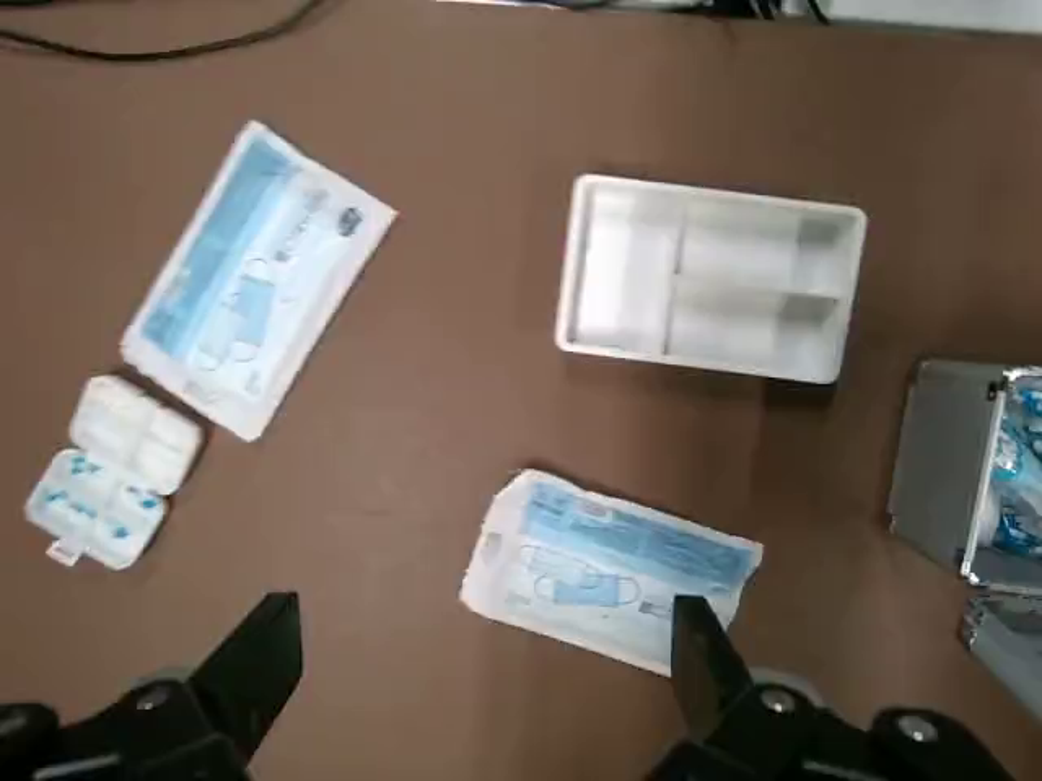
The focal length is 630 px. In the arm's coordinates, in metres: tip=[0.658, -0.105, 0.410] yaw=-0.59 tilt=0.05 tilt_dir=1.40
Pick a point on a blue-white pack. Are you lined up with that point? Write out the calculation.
Blue-white pack: pixel (606, 567)
Going straight down, the gripper lands at: (531, 418)
Offset right in the picture ≈ 0.066 m
Offset up in the picture ≈ -0.131 m
Picture right, in the arm's axes = (cos(yaw), sin(yaw)) = (cos(-0.59), sin(-0.59)) = (0.831, -0.556)
Picture up, in the arm's axes = (-sin(yaw), cos(yaw)) = (0.556, 0.831)
Move = offset right × picture right + offset up × picture up = 0.066 × (0.831, -0.556) + (-0.131) × (0.556, 0.831) = (-0.018, -0.146) m
New position = tip + move = (0.658, -0.105) + (-0.018, -0.146) = (0.640, -0.251) m
Distance to move = √((-0.018)² + (-0.146)²) = 0.147 m
Lined up (within 0.02 m)? 0.147 ≥ 0.02, so no
